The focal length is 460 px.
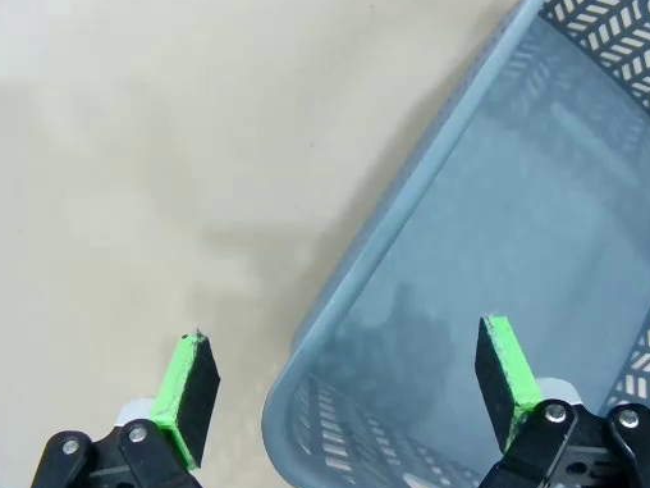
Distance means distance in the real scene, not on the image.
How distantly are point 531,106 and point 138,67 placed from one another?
241mm

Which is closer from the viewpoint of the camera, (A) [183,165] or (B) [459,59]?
(A) [183,165]

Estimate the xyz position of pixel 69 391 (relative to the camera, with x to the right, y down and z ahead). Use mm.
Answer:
(-148, 84, 232)

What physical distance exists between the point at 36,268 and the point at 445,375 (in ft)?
0.794

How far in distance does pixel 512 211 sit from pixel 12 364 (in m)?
0.313

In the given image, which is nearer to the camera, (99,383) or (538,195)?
(99,383)

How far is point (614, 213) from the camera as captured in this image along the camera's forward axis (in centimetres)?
26.8

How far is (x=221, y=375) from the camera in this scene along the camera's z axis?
24.2 centimetres

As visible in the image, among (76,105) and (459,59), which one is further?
(459,59)

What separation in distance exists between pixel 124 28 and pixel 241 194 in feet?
0.424

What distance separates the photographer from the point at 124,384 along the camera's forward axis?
0.236 m

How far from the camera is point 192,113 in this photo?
0.248 metres

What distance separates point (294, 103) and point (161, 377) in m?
0.168

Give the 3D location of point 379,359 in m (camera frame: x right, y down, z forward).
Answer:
(0.029, 0.062, 0.246)

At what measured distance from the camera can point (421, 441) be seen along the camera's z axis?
247mm

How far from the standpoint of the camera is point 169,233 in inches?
9.57

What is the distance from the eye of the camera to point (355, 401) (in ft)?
0.800

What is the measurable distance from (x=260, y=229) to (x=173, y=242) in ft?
0.157

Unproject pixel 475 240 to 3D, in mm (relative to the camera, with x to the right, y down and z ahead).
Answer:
(85, -2, 256)

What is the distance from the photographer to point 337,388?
9.57 inches

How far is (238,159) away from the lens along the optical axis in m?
0.249
